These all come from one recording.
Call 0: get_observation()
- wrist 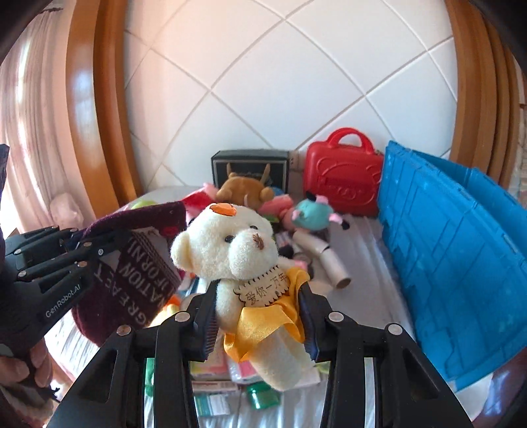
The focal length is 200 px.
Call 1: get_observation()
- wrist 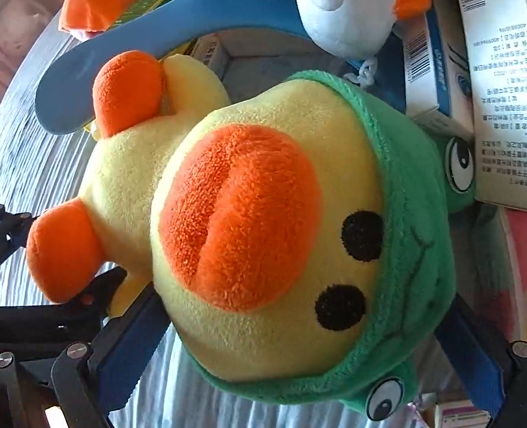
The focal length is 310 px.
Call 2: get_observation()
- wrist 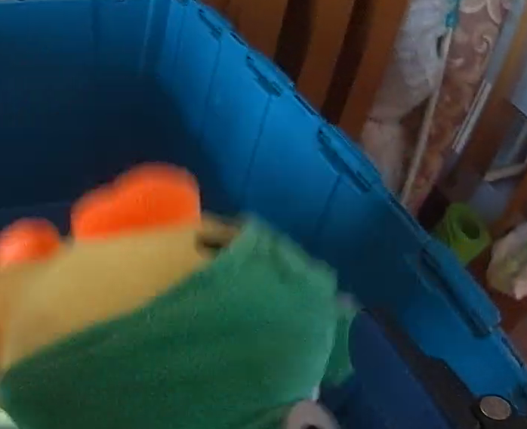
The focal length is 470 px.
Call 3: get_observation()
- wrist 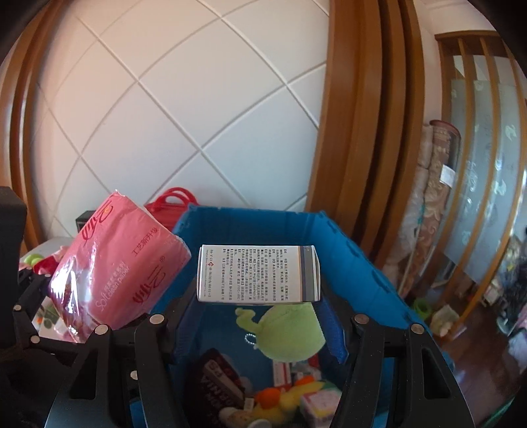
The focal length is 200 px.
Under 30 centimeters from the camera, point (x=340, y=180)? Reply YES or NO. NO
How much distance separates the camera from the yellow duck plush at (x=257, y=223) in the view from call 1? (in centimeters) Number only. 6.6
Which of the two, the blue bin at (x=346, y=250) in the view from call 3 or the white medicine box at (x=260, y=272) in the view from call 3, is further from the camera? blue bin
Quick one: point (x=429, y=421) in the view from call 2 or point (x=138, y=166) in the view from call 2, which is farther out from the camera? point (x=138, y=166) in the view from call 2
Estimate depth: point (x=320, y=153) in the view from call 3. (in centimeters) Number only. 67.0
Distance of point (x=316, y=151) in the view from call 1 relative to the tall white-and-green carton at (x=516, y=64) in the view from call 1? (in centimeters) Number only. 8.2
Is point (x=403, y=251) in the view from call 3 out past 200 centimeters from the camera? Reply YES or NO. NO
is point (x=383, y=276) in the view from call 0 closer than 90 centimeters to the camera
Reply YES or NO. YES
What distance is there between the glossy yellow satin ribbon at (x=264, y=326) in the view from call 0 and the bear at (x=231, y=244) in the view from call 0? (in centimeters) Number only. 4.1
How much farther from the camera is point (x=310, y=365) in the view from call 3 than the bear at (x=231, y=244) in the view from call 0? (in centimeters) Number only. 31.4
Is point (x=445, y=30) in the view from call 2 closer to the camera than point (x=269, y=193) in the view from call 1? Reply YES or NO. NO
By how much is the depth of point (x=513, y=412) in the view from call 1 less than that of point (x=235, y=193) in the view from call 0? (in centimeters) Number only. 44.3
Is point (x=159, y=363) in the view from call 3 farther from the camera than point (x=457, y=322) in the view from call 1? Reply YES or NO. NO
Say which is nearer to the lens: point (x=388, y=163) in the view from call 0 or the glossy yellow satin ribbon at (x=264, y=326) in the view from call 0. glossy yellow satin ribbon at (x=264, y=326) in the view from call 0
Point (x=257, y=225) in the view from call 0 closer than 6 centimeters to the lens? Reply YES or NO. NO
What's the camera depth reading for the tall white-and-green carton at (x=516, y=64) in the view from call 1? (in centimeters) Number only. 7.0
